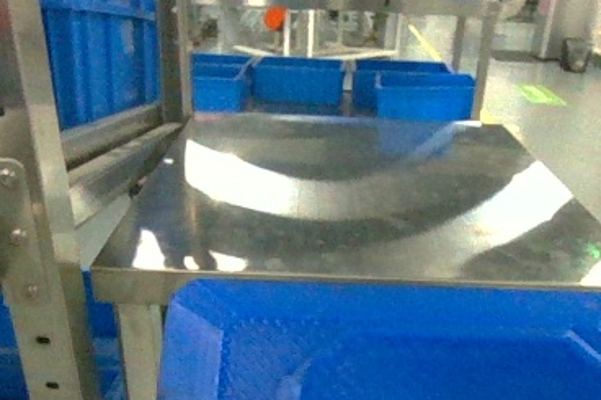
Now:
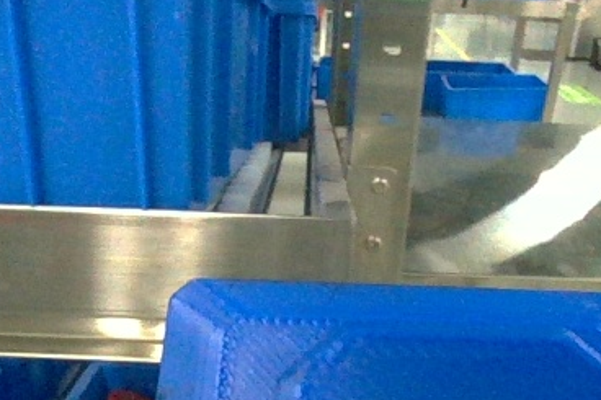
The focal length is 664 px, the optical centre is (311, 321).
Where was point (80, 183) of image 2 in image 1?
out of view
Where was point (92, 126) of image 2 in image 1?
out of view
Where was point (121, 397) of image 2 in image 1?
out of view
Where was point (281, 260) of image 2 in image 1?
out of view
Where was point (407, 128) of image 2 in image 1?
[28, 119]
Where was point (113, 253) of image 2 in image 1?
out of view
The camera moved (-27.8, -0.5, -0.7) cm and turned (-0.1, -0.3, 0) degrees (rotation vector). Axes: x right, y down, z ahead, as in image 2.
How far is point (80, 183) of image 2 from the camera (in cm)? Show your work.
Match in image 1: out of view, so can't triangulate
Estimated depth ≈ 38.7 cm
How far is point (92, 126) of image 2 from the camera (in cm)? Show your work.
Match in image 1: out of view, so can't triangulate
Estimated depth ≈ 37.3 cm
